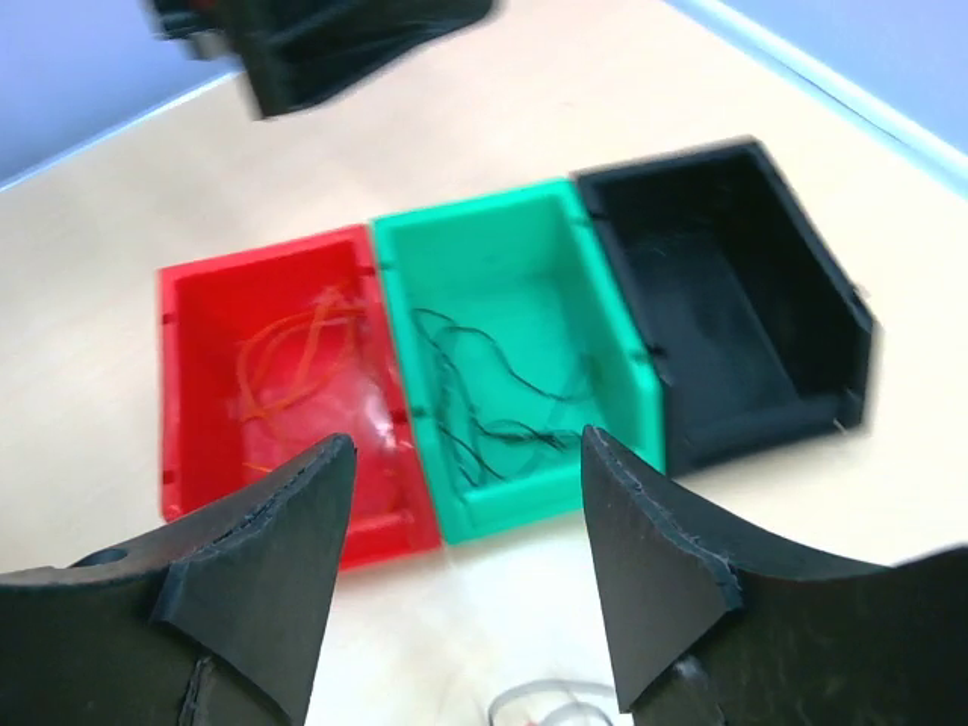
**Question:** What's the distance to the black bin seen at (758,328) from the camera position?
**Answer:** 388 mm

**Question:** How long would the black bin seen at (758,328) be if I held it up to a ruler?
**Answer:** 178 mm

